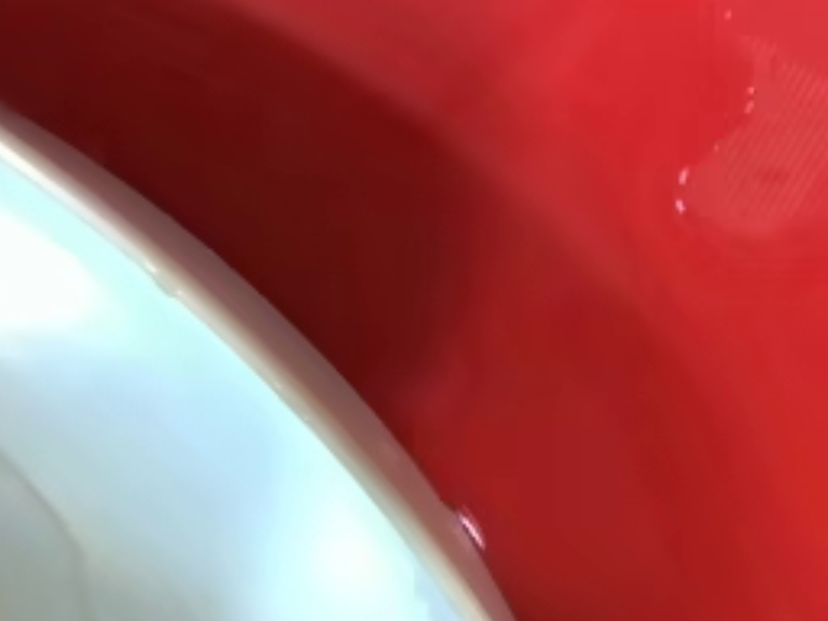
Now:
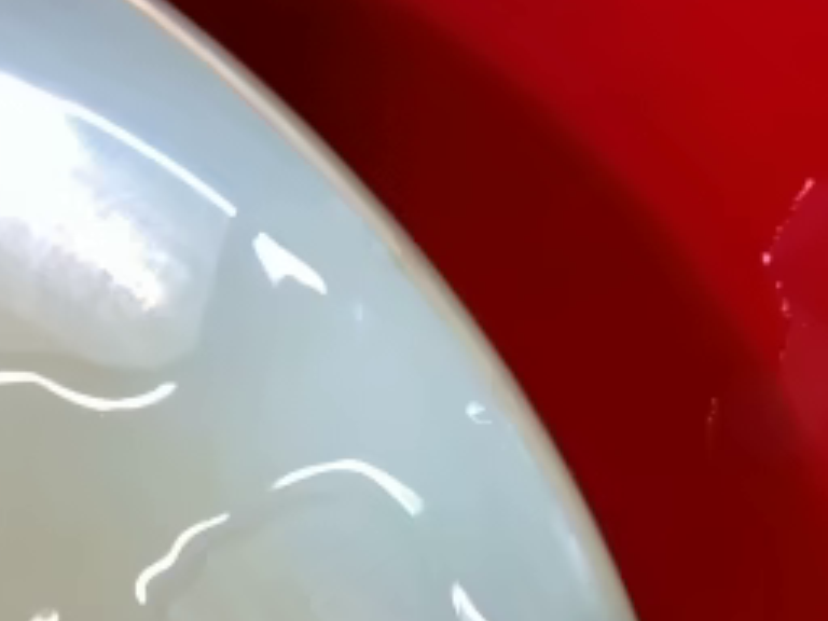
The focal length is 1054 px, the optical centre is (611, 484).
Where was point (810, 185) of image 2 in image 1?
out of view
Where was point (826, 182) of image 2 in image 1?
out of view
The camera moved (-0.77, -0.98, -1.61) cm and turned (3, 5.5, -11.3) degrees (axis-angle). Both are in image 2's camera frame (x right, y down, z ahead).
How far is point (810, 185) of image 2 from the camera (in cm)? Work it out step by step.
In image 1: out of view, so can't triangulate
Estimated depth ≈ 8.8 cm
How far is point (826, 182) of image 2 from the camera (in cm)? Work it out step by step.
In image 1: out of view, so can't triangulate
Estimated depth ≈ 8.7 cm
